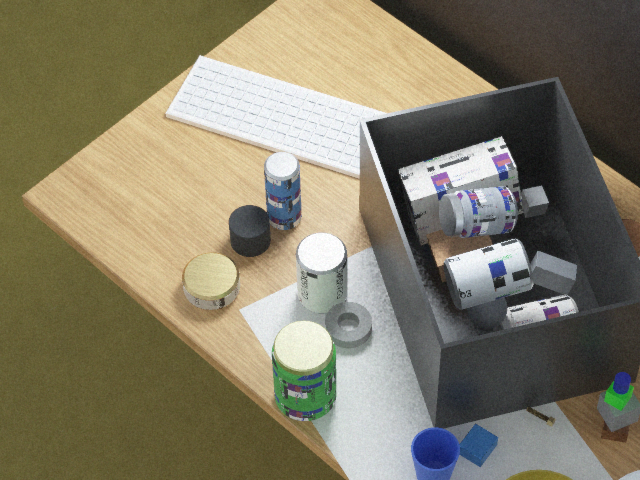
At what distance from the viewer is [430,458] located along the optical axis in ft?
8.164

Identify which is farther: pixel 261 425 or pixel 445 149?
pixel 261 425

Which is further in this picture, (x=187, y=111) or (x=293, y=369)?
(x=187, y=111)

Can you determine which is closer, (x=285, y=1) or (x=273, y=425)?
(x=285, y=1)

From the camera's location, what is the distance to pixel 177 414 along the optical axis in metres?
3.515

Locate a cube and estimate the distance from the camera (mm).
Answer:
(618,398), 2443 mm

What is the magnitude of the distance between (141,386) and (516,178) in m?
1.209

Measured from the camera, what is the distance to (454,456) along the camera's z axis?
2.443 metres

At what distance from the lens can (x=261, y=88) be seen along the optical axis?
287.3cm

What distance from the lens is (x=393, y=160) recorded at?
265.8 centimetres

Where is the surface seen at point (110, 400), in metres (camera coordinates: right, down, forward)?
(-0.414, 0.317, 3.536)

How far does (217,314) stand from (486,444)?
449mm

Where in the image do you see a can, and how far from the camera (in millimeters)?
(321, 272), 2552 millimeters

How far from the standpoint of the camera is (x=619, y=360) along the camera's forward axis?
2.499 meters

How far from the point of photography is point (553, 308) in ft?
8.377

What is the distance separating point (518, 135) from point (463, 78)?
0.241m

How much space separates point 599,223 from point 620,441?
30.9 centimetres

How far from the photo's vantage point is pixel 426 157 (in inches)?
105.26

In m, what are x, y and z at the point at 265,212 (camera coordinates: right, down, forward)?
(-0.082, -0.041, 2.686)
